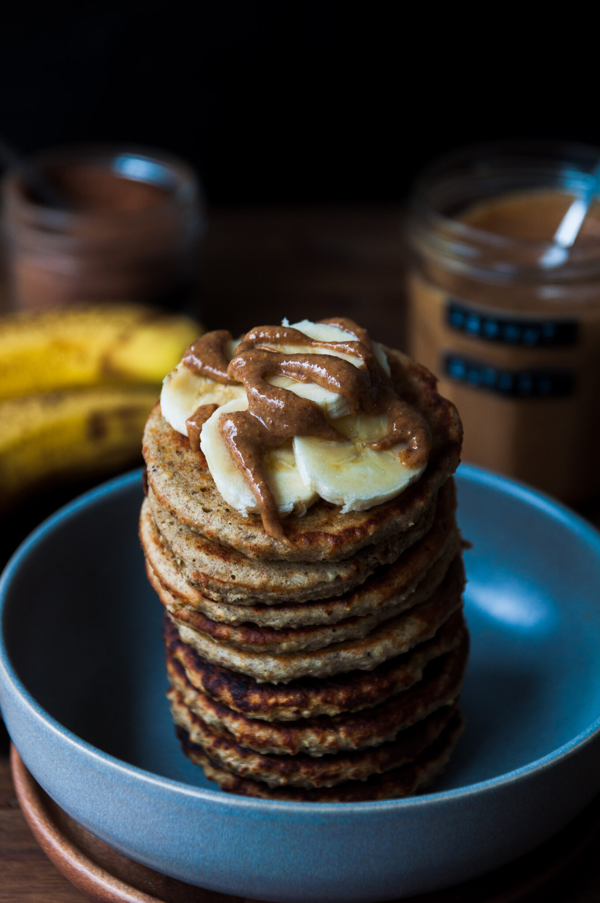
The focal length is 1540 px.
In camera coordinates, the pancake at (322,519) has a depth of 40 cm.
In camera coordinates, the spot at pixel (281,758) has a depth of 43 cm.
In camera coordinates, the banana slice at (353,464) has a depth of 40 cm.
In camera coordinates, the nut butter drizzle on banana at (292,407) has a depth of 40 cm.
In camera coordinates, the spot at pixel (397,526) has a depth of 40 cm.
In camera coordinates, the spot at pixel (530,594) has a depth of 53 cm.
